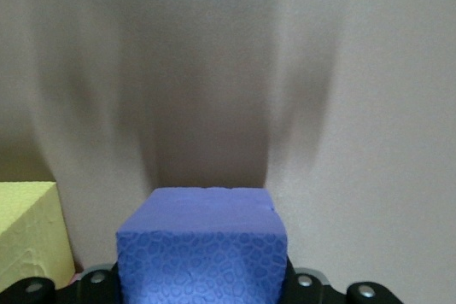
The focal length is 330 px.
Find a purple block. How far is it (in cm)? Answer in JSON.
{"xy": [201, 251], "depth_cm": 11.4}
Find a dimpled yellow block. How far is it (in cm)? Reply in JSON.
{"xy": [9, 229], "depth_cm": 14.8}
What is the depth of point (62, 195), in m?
0.19
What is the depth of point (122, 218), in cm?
19.2
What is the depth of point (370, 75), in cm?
16.2
